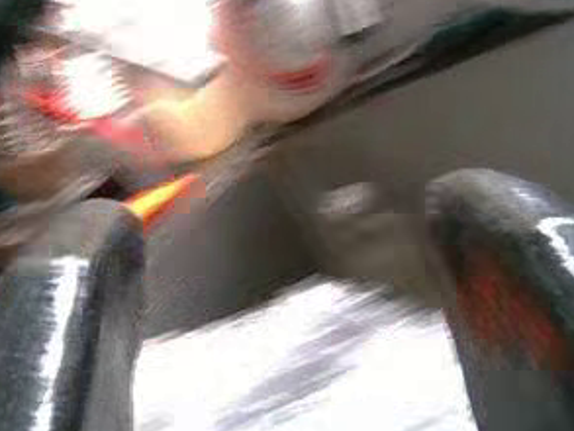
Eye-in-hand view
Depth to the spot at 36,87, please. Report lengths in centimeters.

It's 74.7 cm away.

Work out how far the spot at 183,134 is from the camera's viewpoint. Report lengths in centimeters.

Approximately 81.1 cm.

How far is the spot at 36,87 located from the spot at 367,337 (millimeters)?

Estimated: 622 mm.

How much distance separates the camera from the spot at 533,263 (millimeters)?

The camera is 74 mm from the spot at 533,263.

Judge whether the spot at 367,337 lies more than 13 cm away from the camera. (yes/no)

yes

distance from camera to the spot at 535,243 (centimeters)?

Approximately 7.6 cm.

